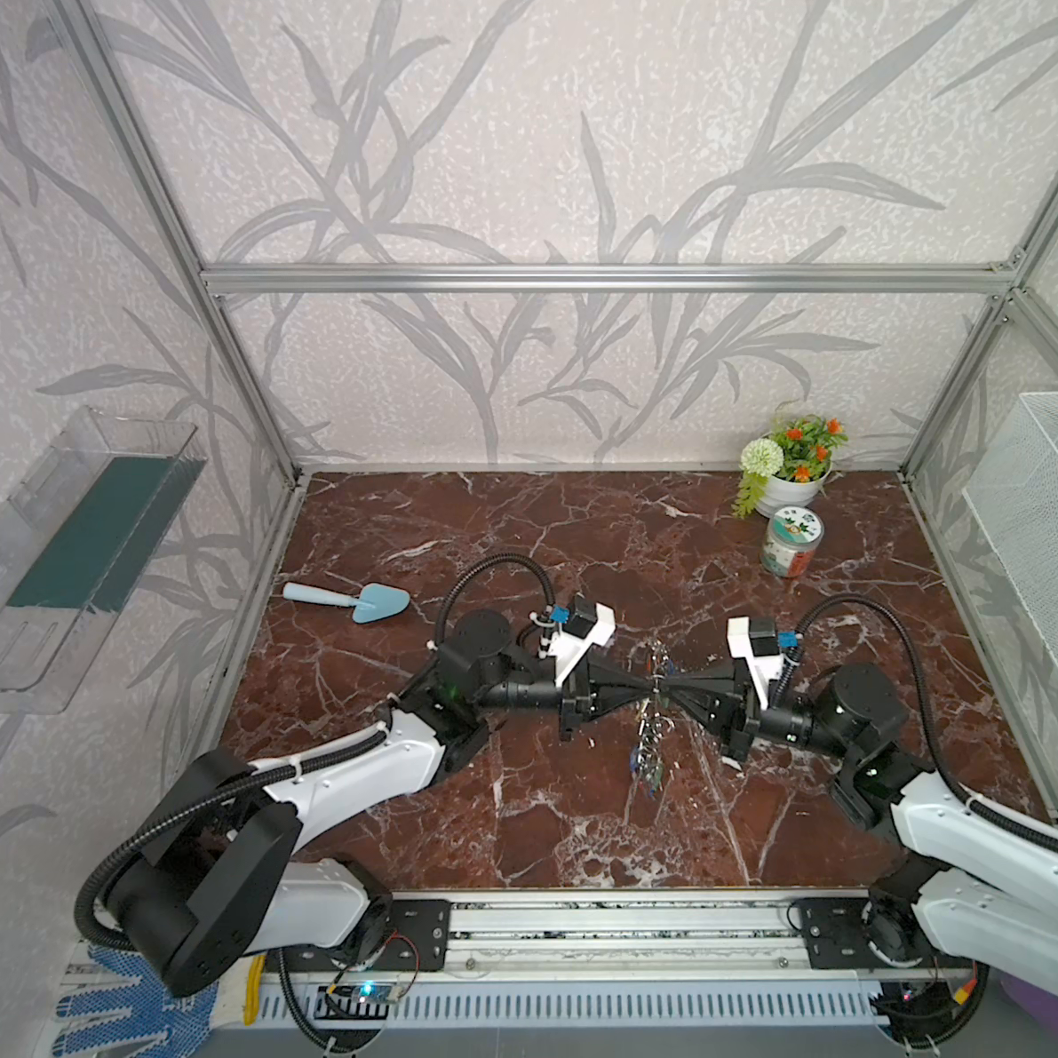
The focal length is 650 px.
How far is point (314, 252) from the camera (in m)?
0.96
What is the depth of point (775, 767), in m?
0.88
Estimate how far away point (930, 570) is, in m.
1.10
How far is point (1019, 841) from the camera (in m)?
0.51
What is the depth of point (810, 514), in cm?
105.8
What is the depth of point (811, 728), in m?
0.66
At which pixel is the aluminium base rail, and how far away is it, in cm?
(775, 963), 74.6 cm
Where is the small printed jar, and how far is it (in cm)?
(792, 534), 103.5 cm
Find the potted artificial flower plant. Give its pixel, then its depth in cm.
(788, 466), 106.2 cm
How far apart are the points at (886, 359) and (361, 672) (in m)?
1.00
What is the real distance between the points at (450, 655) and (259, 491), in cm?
76.1
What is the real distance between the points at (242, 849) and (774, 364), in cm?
102.5
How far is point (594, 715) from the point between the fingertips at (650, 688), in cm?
6.7
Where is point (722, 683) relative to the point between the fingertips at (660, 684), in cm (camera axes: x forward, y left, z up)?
-3.2, -6.0, 0.9
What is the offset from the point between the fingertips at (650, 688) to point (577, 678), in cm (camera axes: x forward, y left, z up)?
-3.9, 8.0, 2.1
